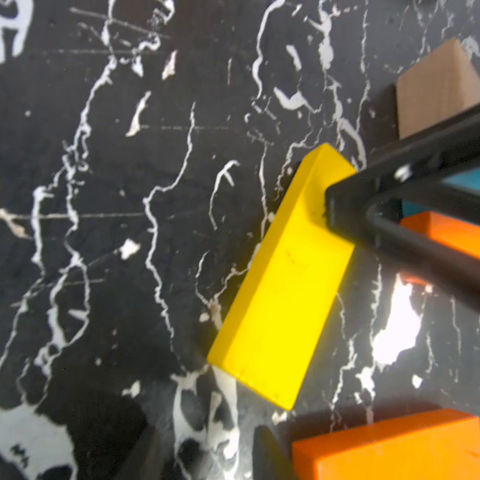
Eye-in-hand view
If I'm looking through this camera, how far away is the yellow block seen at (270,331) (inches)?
approximately 3.9 inches
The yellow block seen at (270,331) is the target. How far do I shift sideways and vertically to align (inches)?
right: 0.8 inches, up: 1.0 inches
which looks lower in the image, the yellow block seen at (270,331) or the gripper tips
the gripper tips
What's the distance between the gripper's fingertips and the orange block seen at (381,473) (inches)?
approximately 2.7 inches
